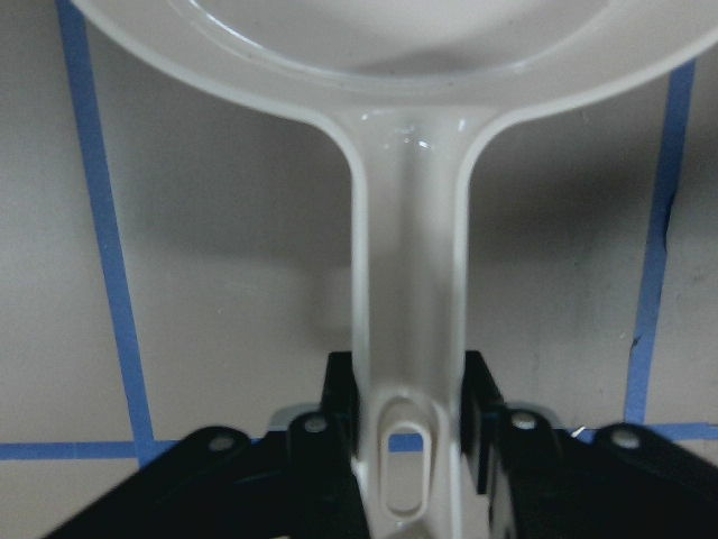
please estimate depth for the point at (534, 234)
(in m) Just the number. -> 0.227
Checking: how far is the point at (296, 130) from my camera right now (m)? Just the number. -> 0.217
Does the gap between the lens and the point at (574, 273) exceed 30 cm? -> nope
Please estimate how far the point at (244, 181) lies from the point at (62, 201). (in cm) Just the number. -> 7.9
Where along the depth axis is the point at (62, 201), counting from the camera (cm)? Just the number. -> 22.2
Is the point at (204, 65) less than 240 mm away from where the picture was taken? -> yep
